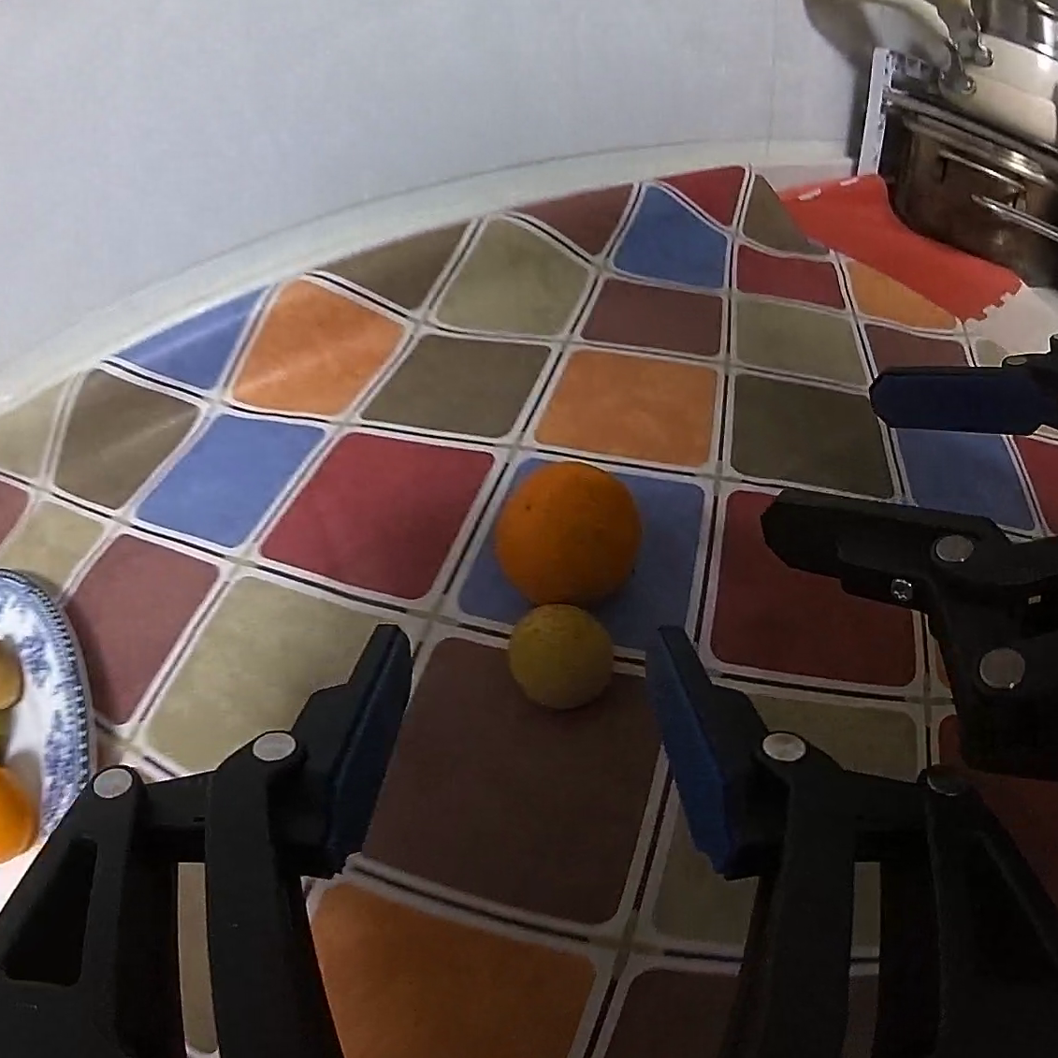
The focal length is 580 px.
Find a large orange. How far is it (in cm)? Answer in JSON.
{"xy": [568, 533], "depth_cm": 14.6}
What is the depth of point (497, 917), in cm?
10.6
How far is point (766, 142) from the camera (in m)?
0.380
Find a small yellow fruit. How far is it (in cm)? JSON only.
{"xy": [557, 647], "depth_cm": 13.5}
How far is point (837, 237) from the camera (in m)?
0.356
